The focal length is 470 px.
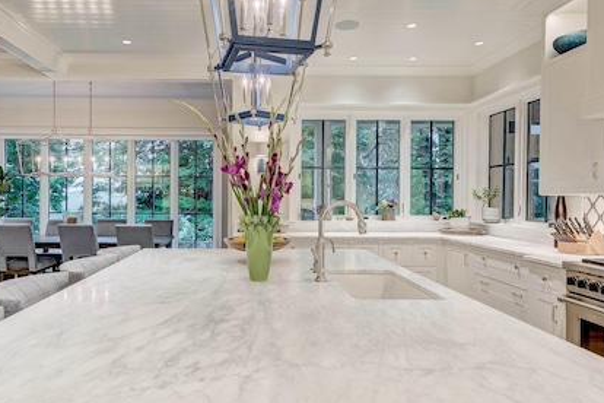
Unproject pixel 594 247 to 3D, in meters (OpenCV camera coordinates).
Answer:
(1.98, 0.32, 3.40)

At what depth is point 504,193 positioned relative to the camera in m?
5.18

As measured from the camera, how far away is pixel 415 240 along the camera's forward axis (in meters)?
5.08

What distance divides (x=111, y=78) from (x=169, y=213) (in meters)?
3.05

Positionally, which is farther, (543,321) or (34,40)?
(34,40)

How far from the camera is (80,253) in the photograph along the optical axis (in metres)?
5.19

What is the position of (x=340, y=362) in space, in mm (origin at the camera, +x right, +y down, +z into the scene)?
(81, 351, 1031)

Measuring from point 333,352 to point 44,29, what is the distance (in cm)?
449

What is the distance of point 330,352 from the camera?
3.58 feet

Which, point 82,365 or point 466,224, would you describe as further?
point 466,224

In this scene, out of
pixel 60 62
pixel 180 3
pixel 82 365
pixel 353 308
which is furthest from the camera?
pixel 60 62

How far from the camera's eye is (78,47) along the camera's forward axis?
189 inches

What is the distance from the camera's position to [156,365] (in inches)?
38.7

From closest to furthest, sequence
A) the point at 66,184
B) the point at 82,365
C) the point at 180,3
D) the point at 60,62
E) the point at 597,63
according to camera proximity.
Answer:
the point at 82,365, the point at 597,63, the point at 180,3, the point at 60,62, the point at 66,184

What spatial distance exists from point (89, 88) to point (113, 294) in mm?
6227

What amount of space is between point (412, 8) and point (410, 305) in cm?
309

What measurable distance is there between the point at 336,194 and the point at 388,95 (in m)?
1.32

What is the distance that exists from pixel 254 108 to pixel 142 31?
2290 mm

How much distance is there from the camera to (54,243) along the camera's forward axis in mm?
5541

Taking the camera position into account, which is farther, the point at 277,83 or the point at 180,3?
the point at 277,83

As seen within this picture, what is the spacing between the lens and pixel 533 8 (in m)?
3.95

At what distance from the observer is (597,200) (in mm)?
3626

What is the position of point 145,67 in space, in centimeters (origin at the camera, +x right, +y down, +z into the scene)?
(-182, -154, 530)
